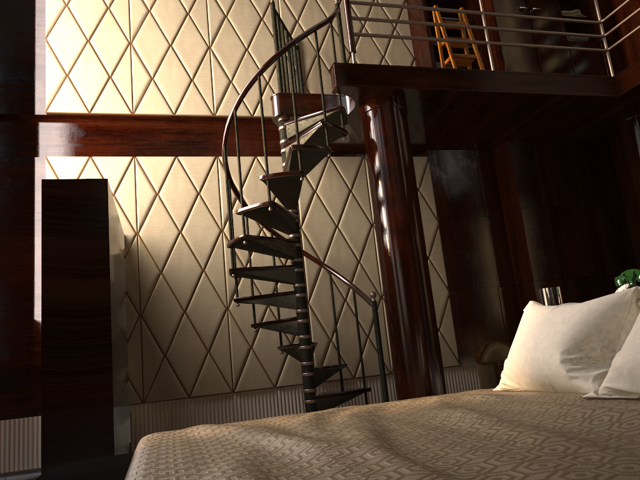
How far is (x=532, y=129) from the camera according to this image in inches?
180

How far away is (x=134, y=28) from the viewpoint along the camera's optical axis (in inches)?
170

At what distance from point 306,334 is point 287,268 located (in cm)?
44

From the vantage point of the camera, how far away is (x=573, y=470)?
73 cm

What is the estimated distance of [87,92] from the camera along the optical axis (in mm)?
4109

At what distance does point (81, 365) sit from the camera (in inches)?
102

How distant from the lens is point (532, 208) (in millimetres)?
4627

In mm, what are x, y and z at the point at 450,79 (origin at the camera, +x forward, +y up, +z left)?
(3721, 1076, -875)

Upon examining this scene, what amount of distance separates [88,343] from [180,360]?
130 cm

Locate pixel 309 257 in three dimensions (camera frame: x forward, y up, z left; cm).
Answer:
(408, -13, 8)

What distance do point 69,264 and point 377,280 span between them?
2402 mm

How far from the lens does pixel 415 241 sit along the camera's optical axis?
11.4ft

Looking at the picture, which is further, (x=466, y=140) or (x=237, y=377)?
(x=466, y=140)

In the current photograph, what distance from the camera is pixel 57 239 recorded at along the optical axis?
2.68 meters

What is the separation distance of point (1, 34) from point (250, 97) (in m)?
1.85

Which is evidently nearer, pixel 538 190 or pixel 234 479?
pixel 234 479

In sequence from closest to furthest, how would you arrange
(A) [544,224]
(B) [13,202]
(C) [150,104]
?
(B) [13,202]
(C) [150,104]
(A) [544,224]

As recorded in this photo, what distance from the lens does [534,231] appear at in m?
4.58

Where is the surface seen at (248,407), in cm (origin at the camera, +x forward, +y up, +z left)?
(393, -119, 51)

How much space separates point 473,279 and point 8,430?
3535 mm

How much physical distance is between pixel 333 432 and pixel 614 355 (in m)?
0.83

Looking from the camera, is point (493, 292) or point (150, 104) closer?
point (150, 104)

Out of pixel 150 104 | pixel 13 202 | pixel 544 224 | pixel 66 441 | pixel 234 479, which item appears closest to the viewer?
pixel 234 479
